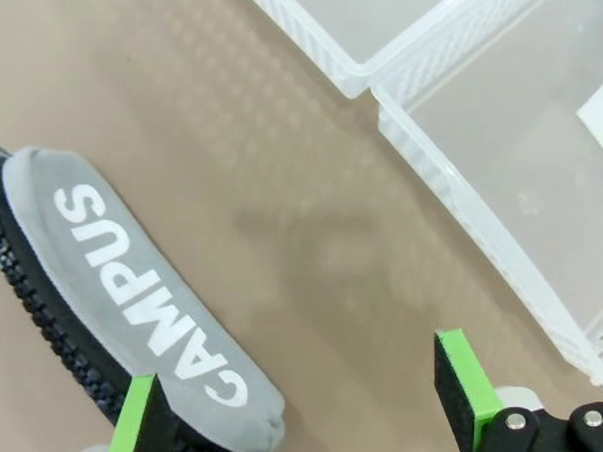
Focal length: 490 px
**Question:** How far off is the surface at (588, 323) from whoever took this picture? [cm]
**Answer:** 27.4 cm.

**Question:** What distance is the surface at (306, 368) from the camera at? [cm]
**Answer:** 27.8 cm.

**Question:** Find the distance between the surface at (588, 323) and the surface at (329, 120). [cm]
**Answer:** 20.8 cm.

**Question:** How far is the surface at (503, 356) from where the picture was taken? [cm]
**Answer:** 27.6 cm.

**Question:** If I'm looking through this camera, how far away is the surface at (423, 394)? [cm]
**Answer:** 27.6 cm.

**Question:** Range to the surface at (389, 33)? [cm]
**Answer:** 28.7 cm.

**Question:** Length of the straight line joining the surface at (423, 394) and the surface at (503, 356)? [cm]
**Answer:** 5.4 cm.

